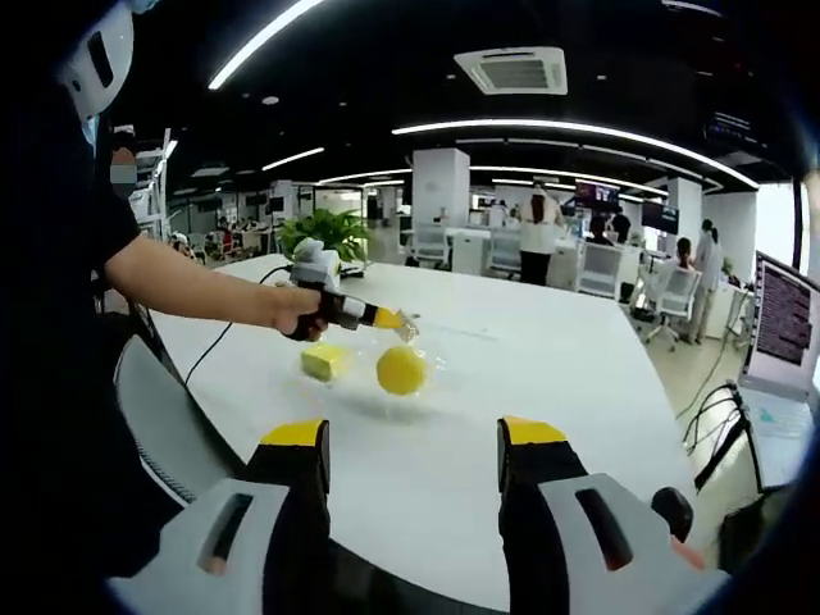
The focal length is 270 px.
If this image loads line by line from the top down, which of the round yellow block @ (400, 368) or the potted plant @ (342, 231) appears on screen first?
The potted plant.
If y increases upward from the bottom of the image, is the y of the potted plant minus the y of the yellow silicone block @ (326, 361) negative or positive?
Positive.
